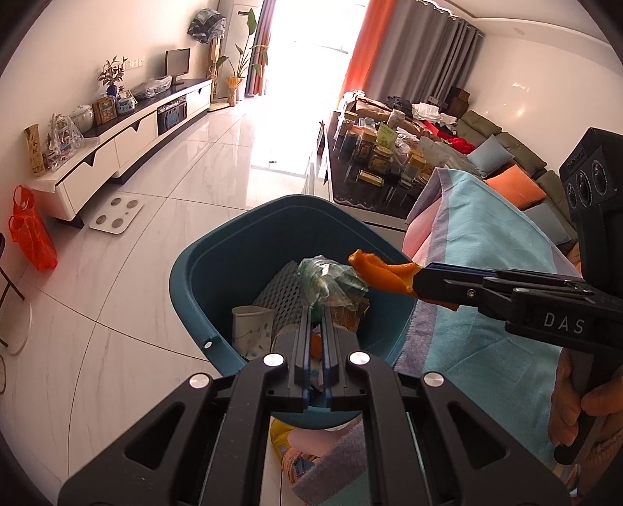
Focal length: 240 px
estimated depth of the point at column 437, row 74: 2.219 m
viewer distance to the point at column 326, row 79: 2.699 m
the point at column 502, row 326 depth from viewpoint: 0.113 m
